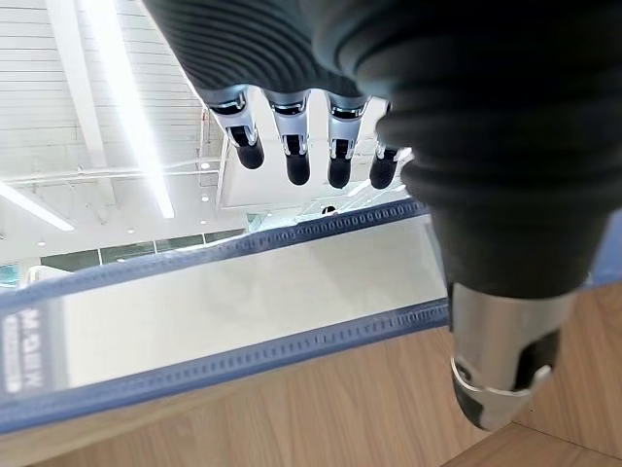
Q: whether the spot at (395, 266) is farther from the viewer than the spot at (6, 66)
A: Nope.
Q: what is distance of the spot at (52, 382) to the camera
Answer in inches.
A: ~4.5 inches.
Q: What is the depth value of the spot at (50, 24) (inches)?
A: ~63.7 inches.
